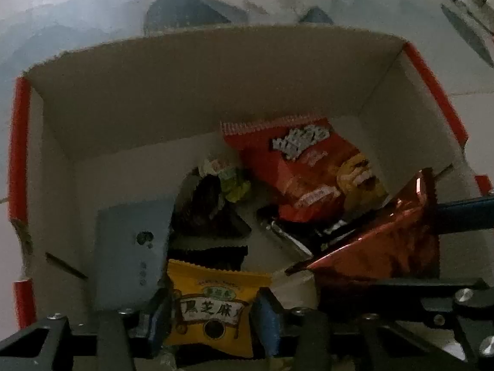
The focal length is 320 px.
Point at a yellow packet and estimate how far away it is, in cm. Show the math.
Pixel: (213, 304)
Endpoints: (208, 344), (219, 270)
Size in the image = √((219 − 208)² + (344 − 270)²) = 75 px
Actual size ≈ 3.7 cm
Depth = focal length × actual size ÷ size in the image = 320 × 3.7 ÷ 75 = 15.8 cm
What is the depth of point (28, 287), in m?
0.114
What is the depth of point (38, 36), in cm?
29.1
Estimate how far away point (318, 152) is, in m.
0.211
